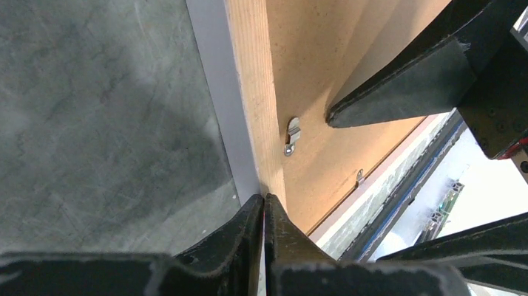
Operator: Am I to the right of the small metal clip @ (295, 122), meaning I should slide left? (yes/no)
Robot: No
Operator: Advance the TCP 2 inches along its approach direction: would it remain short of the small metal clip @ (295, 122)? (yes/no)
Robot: No
